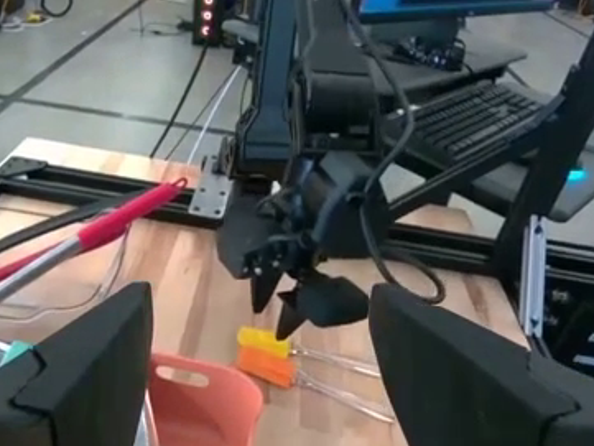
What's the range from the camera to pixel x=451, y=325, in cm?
It's roughly 8.9 cm from the lens.
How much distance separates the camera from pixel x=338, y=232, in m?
The camera is 0.439 m from pixel x=338, y=232.
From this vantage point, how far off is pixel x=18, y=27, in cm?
Roughly 397.2 cm.
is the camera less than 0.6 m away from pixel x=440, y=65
No
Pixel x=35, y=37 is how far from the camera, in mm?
It's roughly 3810 mm from the lens.
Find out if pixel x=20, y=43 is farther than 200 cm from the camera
Yes
